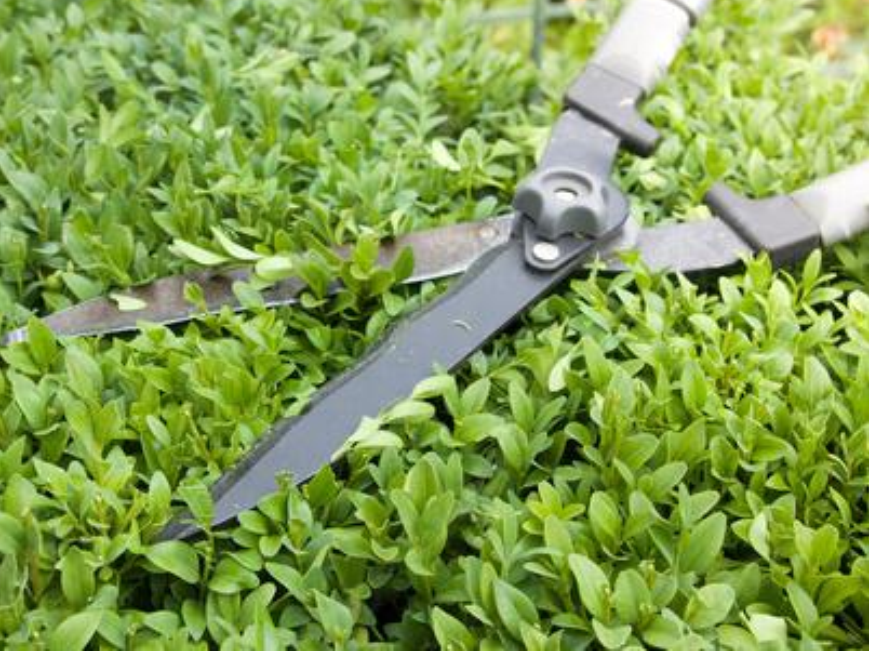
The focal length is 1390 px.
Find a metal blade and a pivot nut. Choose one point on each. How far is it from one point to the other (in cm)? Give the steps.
Metal blade: pixel (221, 282), depth ≈ 57.5 cm
Pivot nut: pixel (565, 202), depth ≈ 57.3 cm
Gap in the image plane ≈ 14.6 cm
Depth gap = 57.5 - 57.3 = 0.2 cm
Straight-line distance = √(gap in the image plane² + depth gap²) = √(14.6² + 0.2²) = 14.6 cm
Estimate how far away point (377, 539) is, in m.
0.486
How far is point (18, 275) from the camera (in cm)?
57.8
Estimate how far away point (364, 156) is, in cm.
63.7
